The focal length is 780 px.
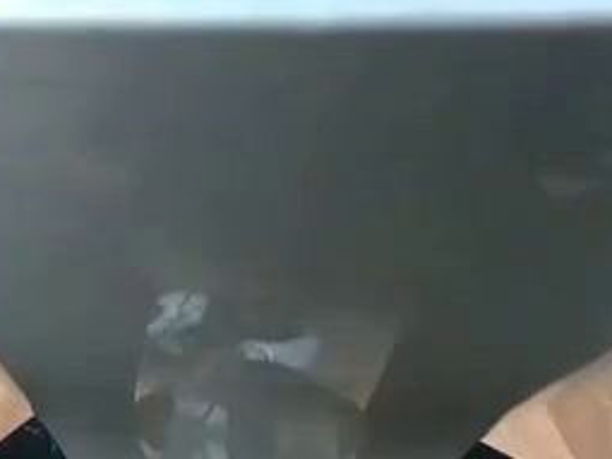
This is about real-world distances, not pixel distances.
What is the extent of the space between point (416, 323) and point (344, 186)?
0.01 metres

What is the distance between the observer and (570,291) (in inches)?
2.44

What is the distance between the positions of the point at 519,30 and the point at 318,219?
1.6 cm

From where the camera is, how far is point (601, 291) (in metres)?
0.06

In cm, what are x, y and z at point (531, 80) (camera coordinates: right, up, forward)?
(1.3, 0.9, 5.1)

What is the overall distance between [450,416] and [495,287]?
0.048 feet

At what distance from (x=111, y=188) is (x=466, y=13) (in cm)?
2.4

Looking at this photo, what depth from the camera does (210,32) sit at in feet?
0.15

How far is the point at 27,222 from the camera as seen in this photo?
5.3cm

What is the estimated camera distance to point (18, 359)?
0.06 m

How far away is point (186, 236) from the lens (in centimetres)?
5.4

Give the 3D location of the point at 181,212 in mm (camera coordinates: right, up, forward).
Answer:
(-9, 1, 53)

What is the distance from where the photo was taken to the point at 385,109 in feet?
0.17

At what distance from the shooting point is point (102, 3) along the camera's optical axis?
0.153 feet

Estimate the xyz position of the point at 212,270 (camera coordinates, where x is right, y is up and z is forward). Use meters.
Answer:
(-0.007, -0.003, 0.056)

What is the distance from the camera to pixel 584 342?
0.217ft
